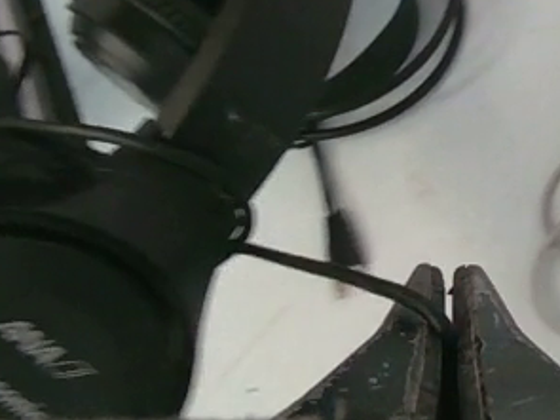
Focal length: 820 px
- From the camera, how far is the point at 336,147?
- Approximately 47.2 cm.
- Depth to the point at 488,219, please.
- I'd estimate 41.6 cm.
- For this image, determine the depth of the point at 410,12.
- It's 45.8 cm away.
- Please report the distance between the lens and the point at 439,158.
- It's about 44.2 cm away.
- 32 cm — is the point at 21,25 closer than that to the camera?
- no
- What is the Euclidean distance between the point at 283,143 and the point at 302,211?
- Straight line: 30.2 cm.
